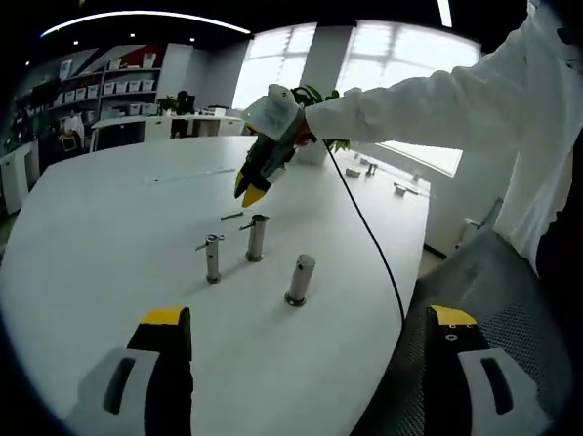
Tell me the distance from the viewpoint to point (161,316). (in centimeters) About 8.1 cm.
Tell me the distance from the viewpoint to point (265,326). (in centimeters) About 19.9 cm.
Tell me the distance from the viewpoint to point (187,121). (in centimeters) About 323.8 cm.
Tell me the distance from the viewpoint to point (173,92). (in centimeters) About 384.3 cm.
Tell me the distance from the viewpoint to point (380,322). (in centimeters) About 22.4 cm.
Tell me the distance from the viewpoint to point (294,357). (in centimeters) About 17.1 cm.
